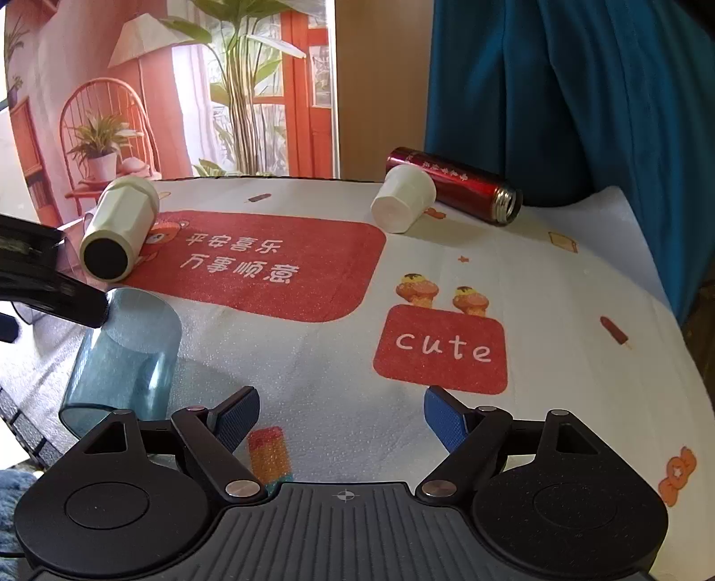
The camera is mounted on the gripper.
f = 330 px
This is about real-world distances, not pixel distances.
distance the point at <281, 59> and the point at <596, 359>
~76.6 centimetres

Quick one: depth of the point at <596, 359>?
~21.2 centimetres

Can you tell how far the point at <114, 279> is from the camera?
~30.3 centimetres

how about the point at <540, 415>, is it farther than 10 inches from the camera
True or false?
False

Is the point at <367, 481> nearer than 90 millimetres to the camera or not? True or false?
False

